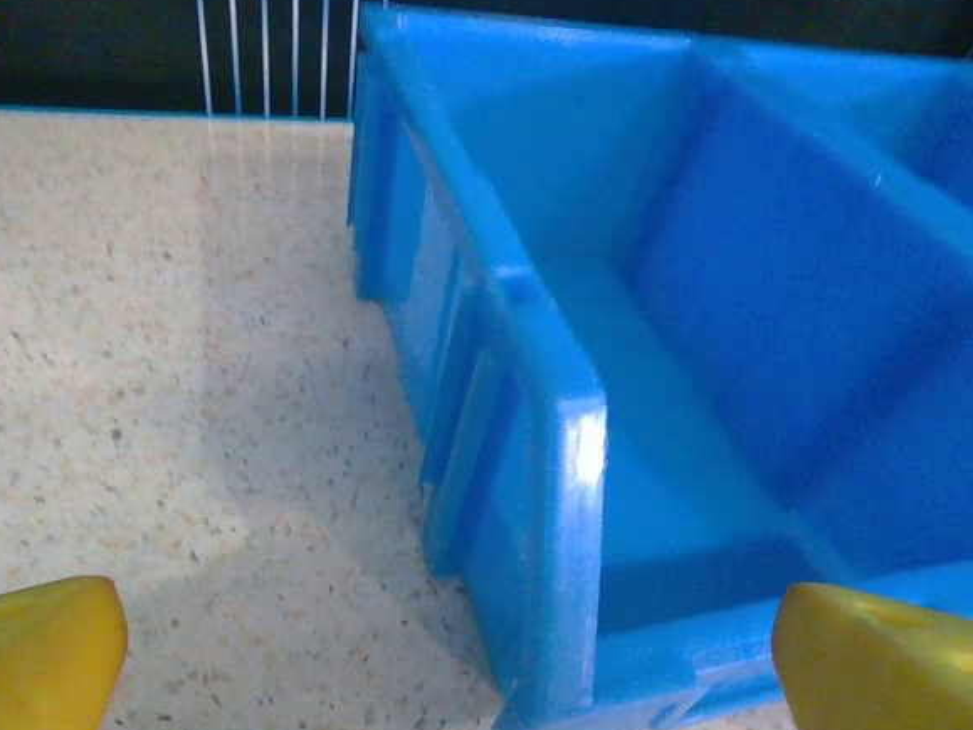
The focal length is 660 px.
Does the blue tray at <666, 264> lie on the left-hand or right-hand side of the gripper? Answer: Right.
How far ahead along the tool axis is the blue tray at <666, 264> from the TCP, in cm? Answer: 22.9 centimeters.
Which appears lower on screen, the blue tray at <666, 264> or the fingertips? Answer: The fingertips.
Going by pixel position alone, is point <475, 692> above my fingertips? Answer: No.
